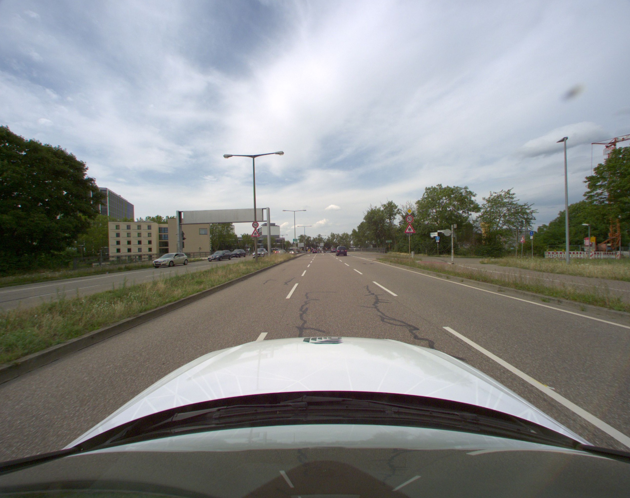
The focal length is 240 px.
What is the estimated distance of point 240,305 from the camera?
21.3 ft

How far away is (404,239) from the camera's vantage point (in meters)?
40.1

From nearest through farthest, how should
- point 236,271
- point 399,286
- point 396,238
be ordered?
point 399,286, point 236,271, point 396,238

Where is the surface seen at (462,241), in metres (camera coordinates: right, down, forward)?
(22.35, -1.00, 36.83)

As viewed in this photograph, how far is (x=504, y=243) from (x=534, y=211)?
16.7ft

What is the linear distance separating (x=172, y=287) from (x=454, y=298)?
358 inches

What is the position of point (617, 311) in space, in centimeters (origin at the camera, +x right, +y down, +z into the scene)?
(624, 132, 493)

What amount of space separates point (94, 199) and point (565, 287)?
35.6 m

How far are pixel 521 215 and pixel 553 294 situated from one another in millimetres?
33490

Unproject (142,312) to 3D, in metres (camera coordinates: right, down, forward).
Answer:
(-3.94, 1.43, 5.24)

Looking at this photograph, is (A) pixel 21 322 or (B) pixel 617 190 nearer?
(A) pixel 21 322

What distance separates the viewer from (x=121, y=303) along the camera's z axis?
5.43m

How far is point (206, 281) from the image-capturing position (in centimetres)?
977

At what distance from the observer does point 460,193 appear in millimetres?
32179

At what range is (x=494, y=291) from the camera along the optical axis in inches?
303

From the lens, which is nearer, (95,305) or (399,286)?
(95,305)

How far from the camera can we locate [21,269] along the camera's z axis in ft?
62.2

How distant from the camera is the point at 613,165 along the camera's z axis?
24.1 metres

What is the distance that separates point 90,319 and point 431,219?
139 ft

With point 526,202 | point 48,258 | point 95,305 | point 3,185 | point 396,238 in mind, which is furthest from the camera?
point 396,238

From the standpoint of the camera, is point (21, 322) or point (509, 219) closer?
point (21, 322)

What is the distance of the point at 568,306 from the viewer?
18.9ft

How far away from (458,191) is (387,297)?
32163 millimetres
